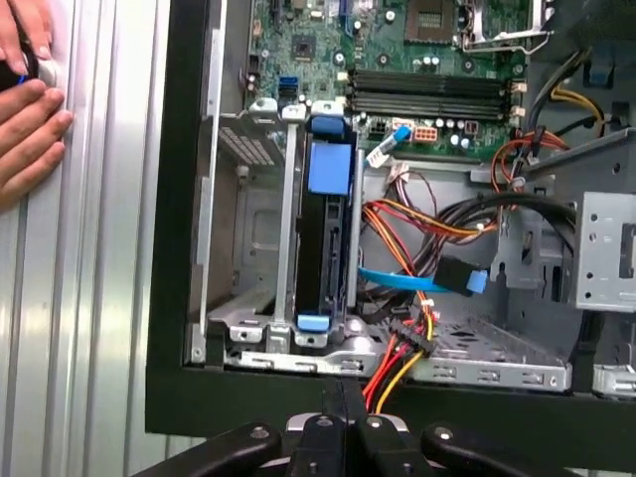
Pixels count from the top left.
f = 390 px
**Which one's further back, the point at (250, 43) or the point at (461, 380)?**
point at (250, 43)

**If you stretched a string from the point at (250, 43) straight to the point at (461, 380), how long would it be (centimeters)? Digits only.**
32.1

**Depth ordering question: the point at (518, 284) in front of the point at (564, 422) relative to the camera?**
no

